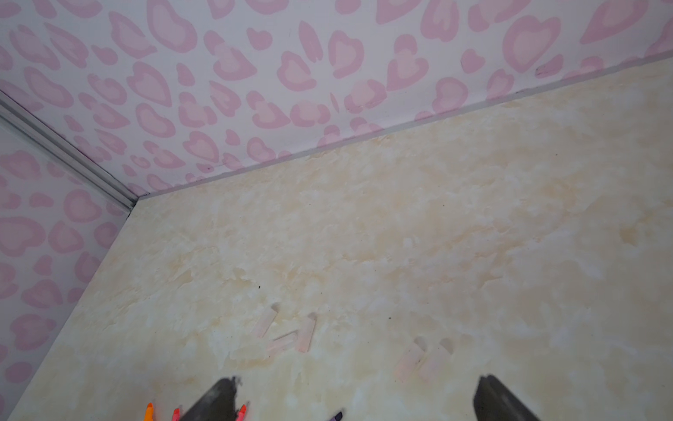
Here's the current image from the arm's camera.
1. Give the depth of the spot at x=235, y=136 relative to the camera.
23.9 inches.
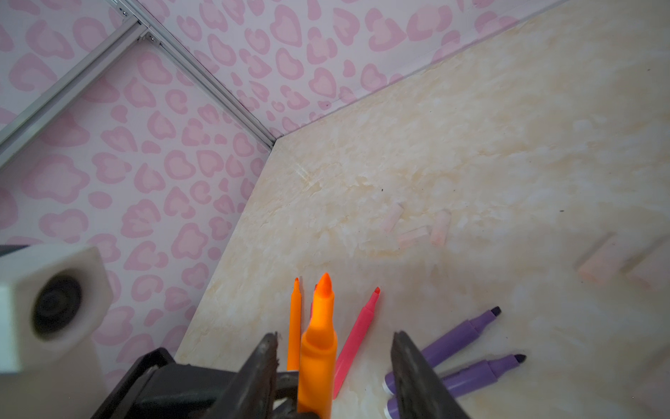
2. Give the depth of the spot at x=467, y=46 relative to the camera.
16.3 inches.
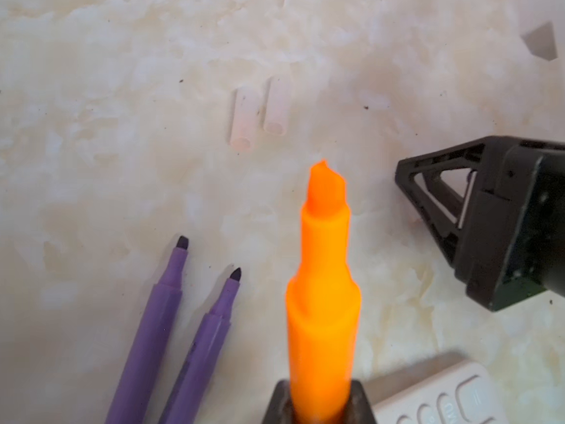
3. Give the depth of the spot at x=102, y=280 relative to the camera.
7.2 inches.
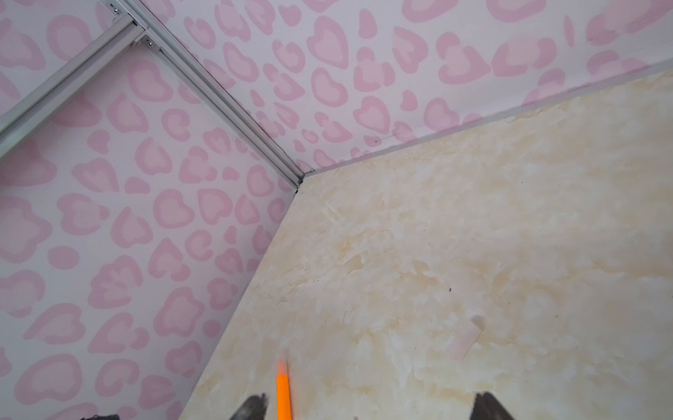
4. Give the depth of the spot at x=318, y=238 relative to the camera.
22.0 inches.
